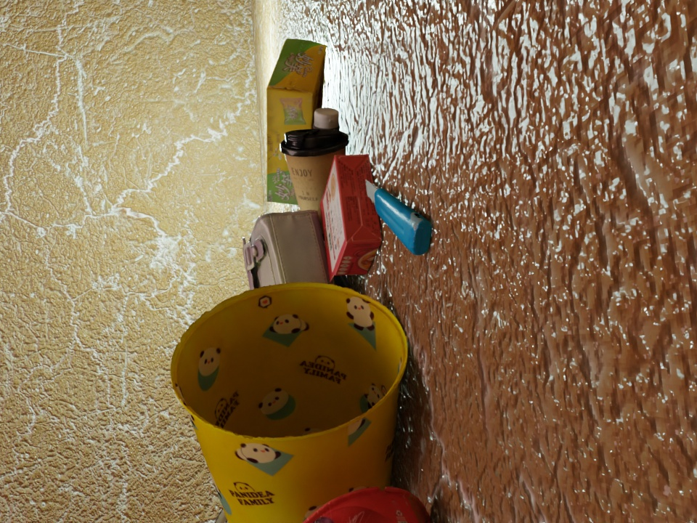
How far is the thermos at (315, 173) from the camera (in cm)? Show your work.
Opposite edges: (314, 128), (314, 211)
Real size across the line of sight: about 11.3 cm
Size in pixels = 211 - 128 = 83 px
Focal length: about 670 px
Depth = focal length * real size / size in pixels = 670 * 11.3 / 83 = 91.2 cm
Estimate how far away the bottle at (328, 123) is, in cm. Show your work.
Opposite edges: (316, 109), (319, 210)
Real size across the line of sight: about 15.0 cm
Size in pixels = sqrt((319 - 316)^2 + (210 - 109)^2) = 101 px
Depth = focal length * real size / size in pixels = 670 * 15.0 / 101 = 99.5 cm
